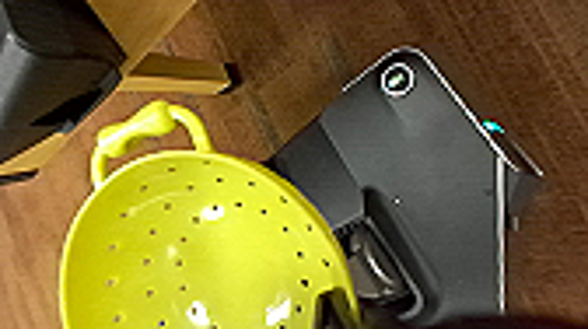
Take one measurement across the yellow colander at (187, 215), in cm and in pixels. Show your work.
True size ~ 11.3 cm
Edges: (78, 215), (320, 215)
Apparent size = 320 - 78 = 242 px
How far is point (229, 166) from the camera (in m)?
0.15
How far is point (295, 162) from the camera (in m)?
0.75
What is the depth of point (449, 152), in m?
0.51
